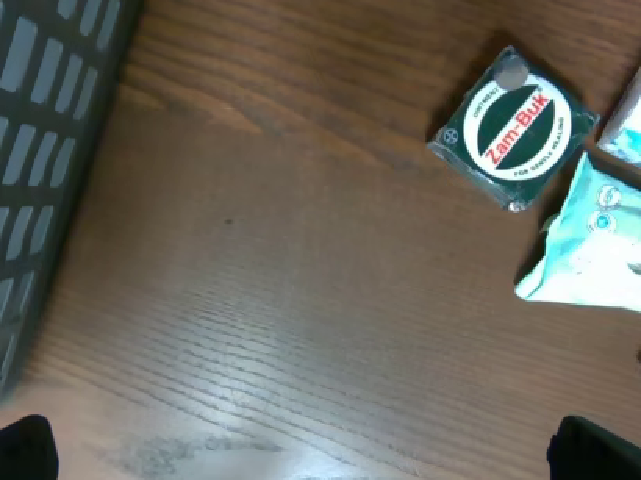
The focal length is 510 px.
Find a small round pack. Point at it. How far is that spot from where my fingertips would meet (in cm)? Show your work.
Where the fingertips would meet: pixel (293, 447), depth ≈ 9.5 cm
Small round pack: pixel (518, 127), depth ≈ 26.6 cm
Ahead = object depth − fingertip depth = 26.6 − 9.5 = 17.1 cm
Right of the fingertips ≈ 11.7 cm
Down from the fingertips ≈ -10.8 cm
Straight-line distance = √(ahead² + right² + down²) = √(17.1² + 11.7² + (-10.8)²) = 23.4 cm
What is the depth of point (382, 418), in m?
0.31
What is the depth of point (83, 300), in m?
0.31
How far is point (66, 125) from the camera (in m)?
0.24
